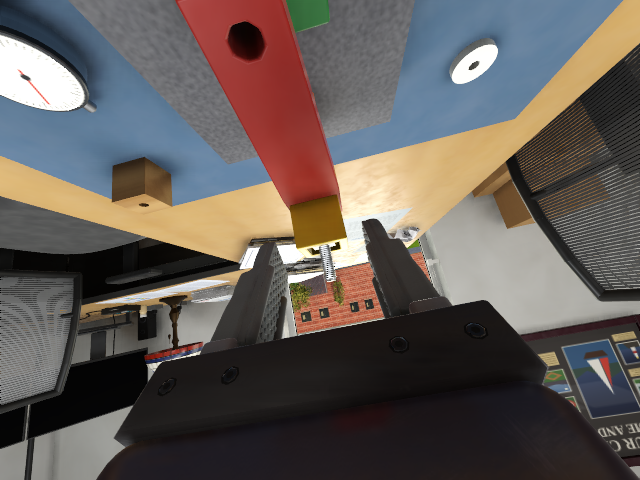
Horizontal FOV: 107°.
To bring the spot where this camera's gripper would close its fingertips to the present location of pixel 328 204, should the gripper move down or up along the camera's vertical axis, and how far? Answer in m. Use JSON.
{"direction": "up", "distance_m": 0.029}

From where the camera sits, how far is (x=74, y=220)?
738 millimetres

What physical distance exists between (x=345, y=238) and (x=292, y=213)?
0.124 ft

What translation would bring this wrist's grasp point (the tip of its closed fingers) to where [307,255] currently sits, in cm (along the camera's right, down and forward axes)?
(-1.1, 0.5, 1.4)

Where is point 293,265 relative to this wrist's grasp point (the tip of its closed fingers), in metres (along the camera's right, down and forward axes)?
(-0.113, 0.100, 0.838)

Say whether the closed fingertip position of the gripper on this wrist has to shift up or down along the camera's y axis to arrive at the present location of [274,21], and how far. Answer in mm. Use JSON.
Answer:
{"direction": "up", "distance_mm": 59}

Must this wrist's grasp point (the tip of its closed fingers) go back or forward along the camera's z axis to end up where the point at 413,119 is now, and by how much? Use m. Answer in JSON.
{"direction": "forward", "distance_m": 0.138}

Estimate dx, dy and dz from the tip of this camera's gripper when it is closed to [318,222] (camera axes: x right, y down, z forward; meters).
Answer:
(-0.003, -0.017, -0.006)

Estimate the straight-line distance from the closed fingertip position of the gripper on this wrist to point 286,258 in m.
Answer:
0.711

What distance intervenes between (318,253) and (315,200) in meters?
0.039

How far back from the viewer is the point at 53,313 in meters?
0.925

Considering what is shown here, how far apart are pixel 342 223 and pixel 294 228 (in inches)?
1.19

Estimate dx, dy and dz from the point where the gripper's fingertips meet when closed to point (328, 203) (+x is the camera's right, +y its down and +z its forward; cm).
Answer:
(0.4, -2.9, -0.3)

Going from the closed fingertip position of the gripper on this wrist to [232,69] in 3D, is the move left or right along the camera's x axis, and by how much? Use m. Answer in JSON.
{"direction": "left", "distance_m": 0.026}

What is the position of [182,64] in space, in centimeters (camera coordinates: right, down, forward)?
(-8.0, -10.2, 13.7)

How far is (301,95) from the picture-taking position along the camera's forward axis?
0.257 ft

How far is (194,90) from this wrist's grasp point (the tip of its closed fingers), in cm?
13.3

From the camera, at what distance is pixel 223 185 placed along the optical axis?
351 mm

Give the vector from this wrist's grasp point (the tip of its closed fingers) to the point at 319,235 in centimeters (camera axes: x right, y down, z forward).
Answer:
(-0.2, -0.9, -0.8)

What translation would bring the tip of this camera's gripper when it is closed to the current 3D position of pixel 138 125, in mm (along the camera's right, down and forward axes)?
(-173, -114, 70)
